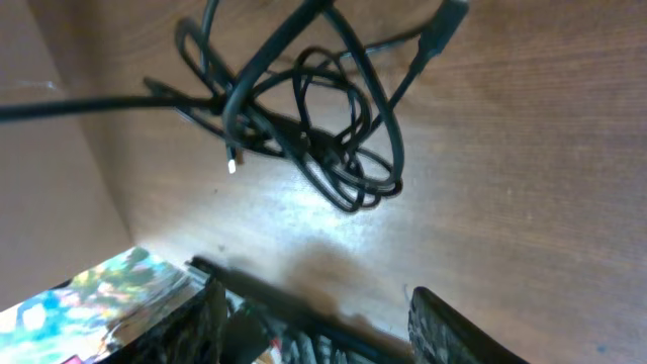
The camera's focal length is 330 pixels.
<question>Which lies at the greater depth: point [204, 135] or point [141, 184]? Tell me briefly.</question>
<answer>Point [141, 184], I'd say.</answer>
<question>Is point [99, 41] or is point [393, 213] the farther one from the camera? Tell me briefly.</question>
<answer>It's point [99, 41].</answer>
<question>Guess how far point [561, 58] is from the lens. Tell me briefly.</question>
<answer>15.2 cm from the camera.</answer>
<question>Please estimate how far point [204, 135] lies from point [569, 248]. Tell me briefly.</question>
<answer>About 35.9 cm.</answer>
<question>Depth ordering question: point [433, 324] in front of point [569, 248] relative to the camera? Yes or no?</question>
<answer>yes</answer>
